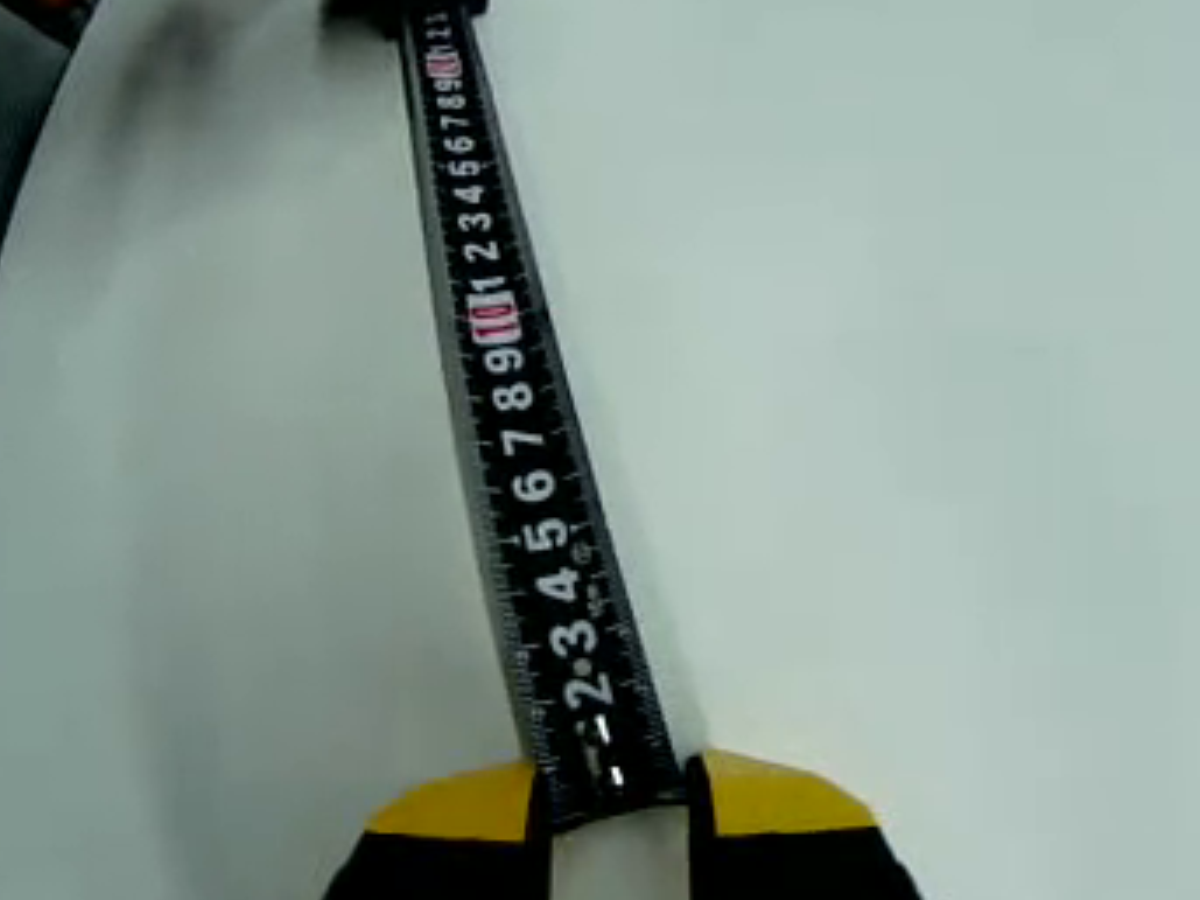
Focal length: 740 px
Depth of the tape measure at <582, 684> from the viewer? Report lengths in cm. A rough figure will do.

12

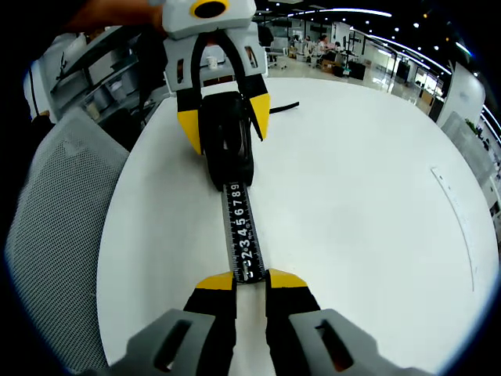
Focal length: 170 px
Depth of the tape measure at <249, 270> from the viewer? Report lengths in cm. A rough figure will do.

11

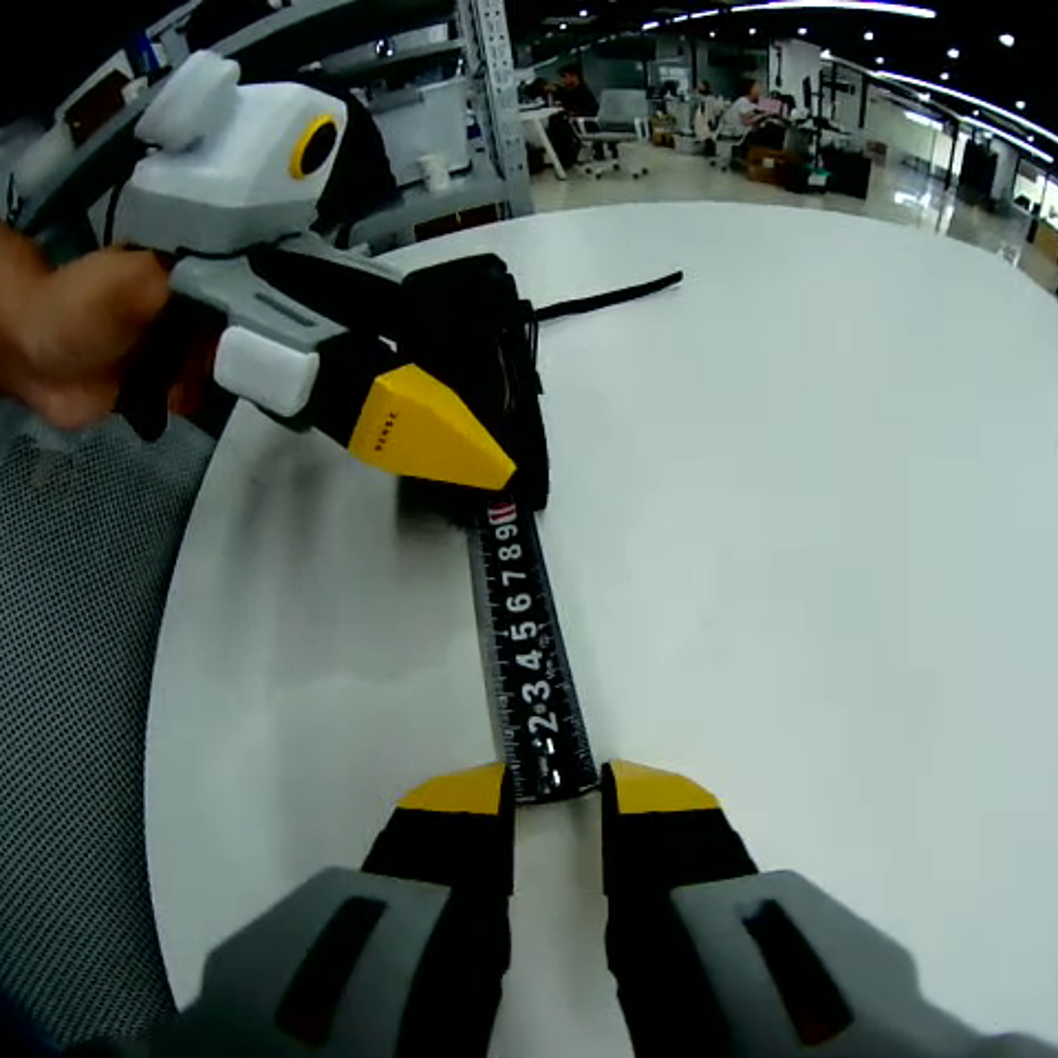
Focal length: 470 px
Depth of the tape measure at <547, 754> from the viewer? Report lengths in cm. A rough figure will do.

11

